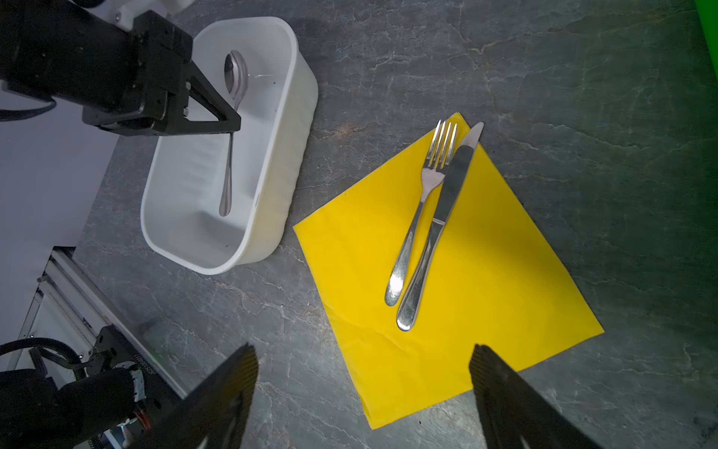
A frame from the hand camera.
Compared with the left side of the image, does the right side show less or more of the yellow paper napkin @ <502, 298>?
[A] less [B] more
B
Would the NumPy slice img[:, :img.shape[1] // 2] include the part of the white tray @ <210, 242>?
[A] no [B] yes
B
